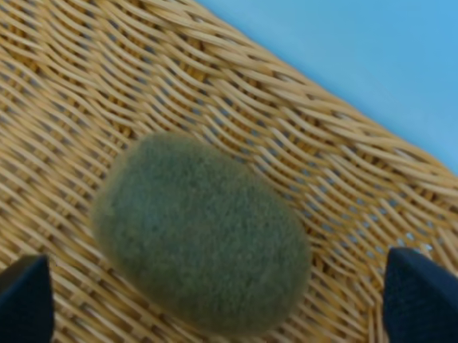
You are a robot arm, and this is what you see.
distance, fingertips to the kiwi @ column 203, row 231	1.2 inches.
